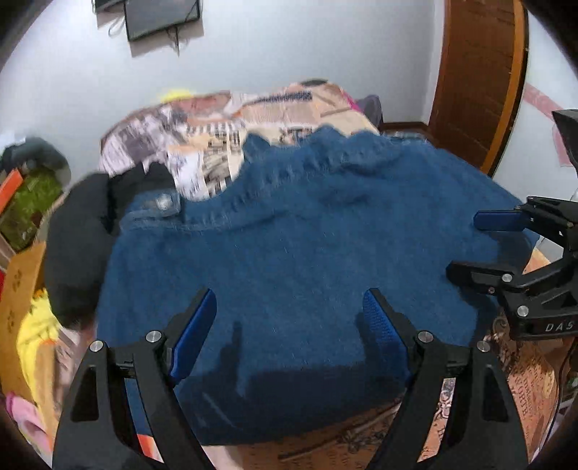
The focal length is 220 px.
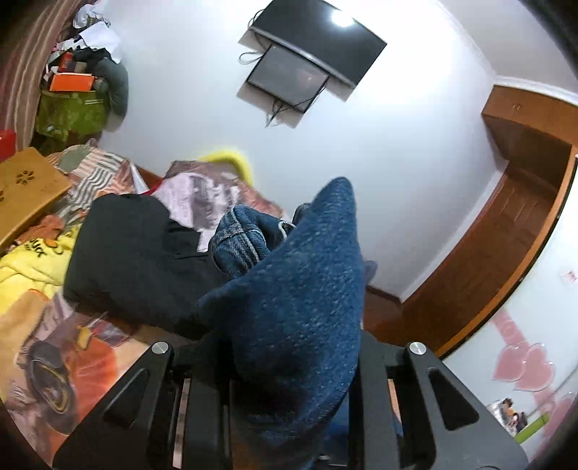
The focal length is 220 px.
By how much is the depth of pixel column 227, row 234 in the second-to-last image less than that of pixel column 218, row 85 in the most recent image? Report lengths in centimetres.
86.5 cm
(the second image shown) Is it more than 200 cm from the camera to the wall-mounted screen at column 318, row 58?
no
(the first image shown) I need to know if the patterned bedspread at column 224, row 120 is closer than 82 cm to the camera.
yes
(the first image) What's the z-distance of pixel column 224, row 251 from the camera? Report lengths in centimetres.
18.0 cm
